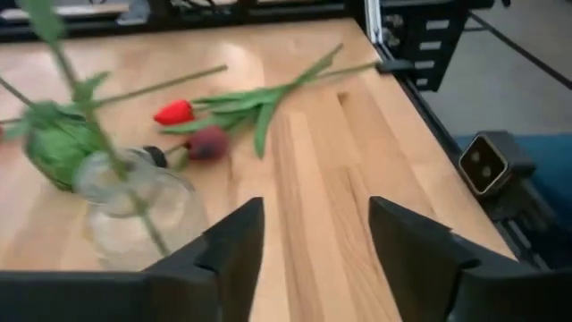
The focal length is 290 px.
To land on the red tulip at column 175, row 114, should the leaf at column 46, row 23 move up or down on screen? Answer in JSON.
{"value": "down"}
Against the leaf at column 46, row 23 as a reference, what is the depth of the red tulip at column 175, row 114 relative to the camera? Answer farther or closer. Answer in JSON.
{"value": "farther"}
